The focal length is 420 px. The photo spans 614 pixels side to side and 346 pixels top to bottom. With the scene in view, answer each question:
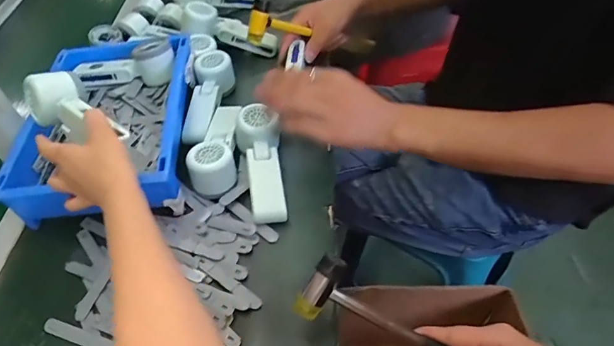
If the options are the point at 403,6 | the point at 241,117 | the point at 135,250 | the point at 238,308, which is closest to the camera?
the point at 135,250

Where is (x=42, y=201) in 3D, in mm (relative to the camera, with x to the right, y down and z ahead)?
(-315, 33, 457)

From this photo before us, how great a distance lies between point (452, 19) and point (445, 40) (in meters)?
0.128

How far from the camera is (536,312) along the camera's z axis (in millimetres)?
1255

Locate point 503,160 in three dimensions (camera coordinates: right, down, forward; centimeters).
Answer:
(20.3, -1.2, 47.4)

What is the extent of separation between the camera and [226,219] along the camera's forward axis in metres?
0.493

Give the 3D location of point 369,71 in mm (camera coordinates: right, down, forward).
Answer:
(171, -288, 1252)

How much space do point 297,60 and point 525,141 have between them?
332 millimetres

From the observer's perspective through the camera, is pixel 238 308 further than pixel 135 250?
Yes

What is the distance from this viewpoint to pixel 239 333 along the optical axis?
1.318 feet

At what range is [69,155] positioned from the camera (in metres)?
0.373

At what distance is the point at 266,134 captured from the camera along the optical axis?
533 millimetres

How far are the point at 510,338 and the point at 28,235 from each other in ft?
1.785

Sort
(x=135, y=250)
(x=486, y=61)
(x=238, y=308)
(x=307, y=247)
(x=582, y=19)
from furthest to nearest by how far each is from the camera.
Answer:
(x=486, y=61) > (x=582, y=19) > (x=307, y=247) > (x=238, y=308) > (x=135, y=250)

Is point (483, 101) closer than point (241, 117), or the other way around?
point (241, 117)

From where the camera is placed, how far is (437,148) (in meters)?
0.487

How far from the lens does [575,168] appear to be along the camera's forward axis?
46.2 cm

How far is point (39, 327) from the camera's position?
410mm

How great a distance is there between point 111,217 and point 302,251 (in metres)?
0.222

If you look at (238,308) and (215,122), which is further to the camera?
(215,122)

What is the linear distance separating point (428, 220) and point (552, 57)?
34.2 cm

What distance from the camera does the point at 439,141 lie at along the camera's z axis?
482 millimetres

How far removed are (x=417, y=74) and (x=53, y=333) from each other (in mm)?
1171
